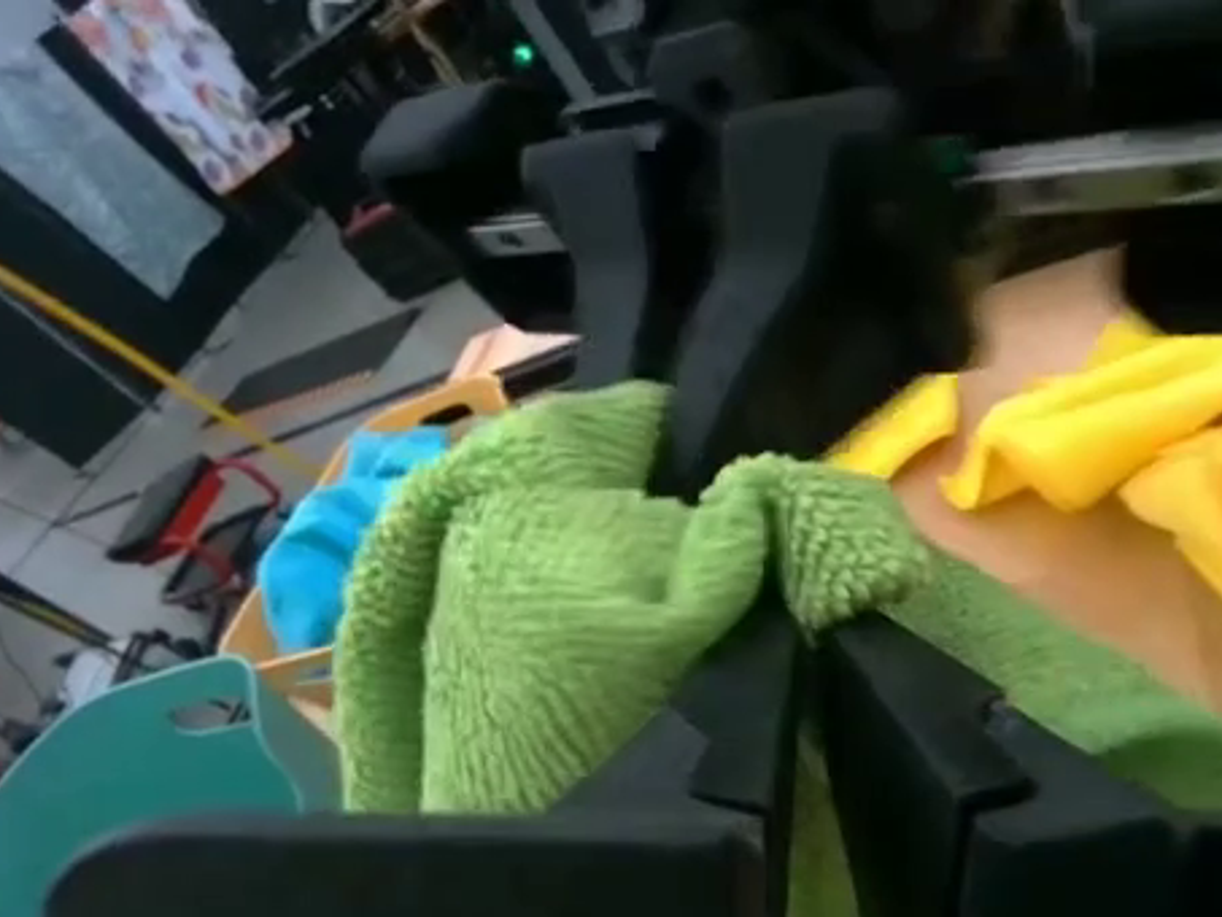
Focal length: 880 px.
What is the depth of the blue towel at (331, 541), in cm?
50.0
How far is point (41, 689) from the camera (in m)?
2.636
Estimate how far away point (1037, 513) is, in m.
0.359
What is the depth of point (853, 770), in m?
0.089
